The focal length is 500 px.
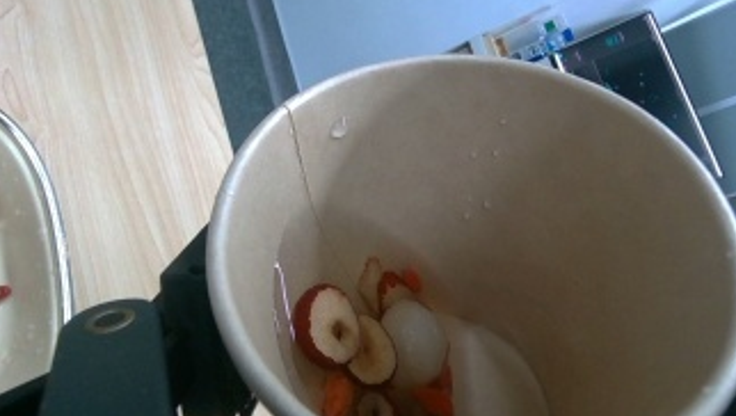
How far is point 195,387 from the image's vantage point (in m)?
0.079

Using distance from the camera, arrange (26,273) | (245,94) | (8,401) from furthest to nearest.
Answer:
(245,94) > (26,273) > (8,401)

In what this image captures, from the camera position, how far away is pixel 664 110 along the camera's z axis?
4.907 feet

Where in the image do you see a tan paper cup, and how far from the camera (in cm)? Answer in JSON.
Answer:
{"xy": [520, 252], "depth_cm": 11.5}

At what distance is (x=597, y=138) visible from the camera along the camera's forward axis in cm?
8.8

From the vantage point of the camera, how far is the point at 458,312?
0.447 ft

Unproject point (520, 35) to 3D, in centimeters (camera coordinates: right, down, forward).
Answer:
(44.5, -50.5, 139.7)

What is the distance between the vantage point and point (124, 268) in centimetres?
36.3

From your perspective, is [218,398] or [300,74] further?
[300,74]

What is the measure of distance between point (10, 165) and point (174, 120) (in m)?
0.262

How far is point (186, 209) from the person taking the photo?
42.7cm

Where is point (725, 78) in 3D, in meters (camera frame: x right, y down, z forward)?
(1.292, -0.465, 1.664)

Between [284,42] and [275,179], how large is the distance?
5.717ft

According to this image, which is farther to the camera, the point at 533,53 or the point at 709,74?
the point at 709,74

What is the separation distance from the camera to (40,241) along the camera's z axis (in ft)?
0.643

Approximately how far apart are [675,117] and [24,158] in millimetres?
1715

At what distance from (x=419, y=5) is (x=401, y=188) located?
1.495 meters

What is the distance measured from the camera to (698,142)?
1.455m
